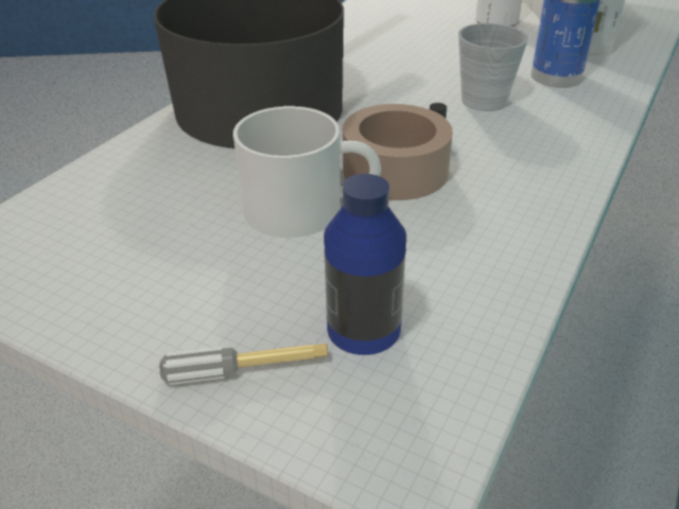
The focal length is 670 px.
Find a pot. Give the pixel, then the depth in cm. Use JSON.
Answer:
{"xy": [249, 70], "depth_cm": 65.5}

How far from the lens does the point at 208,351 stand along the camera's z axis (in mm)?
462

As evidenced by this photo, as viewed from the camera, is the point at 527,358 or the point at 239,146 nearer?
the point at 527,358

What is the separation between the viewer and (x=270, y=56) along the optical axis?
0.65m

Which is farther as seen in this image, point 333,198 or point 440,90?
point 440,90

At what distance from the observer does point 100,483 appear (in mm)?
1335

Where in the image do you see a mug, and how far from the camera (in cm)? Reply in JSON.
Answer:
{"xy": [293, 180], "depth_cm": 55.6}

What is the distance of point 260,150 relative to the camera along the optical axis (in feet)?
2.05

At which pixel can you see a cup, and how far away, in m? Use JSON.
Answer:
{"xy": [489, 65], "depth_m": 0.735}

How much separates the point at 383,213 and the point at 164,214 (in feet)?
0.89

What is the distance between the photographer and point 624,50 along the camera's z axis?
3.026 ft

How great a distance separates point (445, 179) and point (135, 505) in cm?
98.0

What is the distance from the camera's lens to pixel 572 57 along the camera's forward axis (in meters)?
0.80

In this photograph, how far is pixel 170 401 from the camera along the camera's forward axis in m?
0.45

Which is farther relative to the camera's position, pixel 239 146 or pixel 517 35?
pixel 517 35

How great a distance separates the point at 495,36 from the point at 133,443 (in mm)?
1088

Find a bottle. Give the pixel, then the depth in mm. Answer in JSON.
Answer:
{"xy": [364, 268], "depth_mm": 431}

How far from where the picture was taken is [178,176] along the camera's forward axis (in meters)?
0.67

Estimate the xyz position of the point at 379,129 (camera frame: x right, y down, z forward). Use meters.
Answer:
(0.041, -0.129, 0.688)

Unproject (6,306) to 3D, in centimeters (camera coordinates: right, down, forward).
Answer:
(-25.6, 4.1, 52.9)

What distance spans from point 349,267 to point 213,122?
13.14 inches
